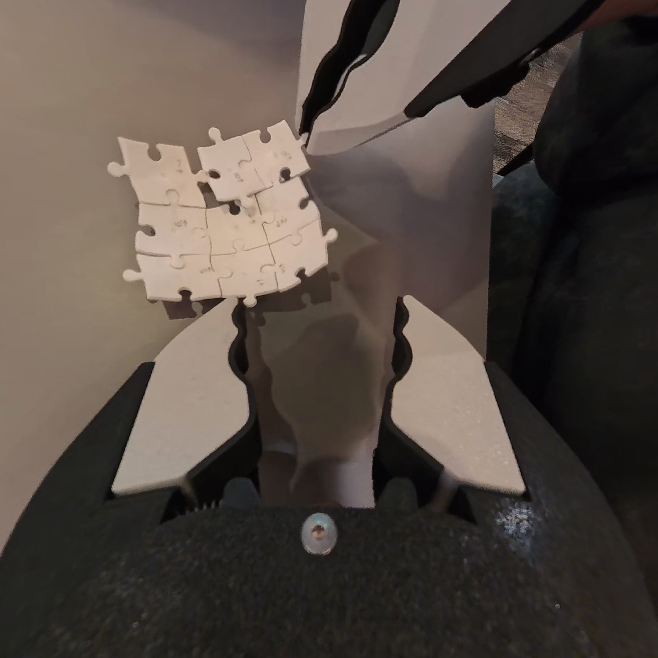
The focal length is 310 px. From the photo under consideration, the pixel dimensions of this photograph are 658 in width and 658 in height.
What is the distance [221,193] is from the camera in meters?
0.141

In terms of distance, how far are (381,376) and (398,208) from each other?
100 millimetres

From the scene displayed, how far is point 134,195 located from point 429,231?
15.8 centimetres

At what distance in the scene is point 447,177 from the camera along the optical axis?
19.6cm

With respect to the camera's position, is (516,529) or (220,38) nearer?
(516,529)

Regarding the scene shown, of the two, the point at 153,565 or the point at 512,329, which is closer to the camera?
the point at 153,565

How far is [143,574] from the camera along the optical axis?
4.5 centimetres

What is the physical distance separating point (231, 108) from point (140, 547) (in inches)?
7.55

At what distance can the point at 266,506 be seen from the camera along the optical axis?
5.32 inches

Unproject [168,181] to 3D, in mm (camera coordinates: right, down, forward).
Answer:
(-72, -67, 135)

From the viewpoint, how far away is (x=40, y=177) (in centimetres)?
13.1

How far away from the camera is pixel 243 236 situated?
143 mm

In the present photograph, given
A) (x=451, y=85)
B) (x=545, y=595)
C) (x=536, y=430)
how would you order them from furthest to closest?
(x=451, y=85)
(x=536, y=430)
(x=545, y=595)

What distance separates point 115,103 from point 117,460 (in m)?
0.170

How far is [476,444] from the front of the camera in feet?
0.223

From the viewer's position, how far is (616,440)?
0.468 feet

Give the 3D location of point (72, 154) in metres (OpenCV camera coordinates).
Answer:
(-0.117, -0.080, 0.136)
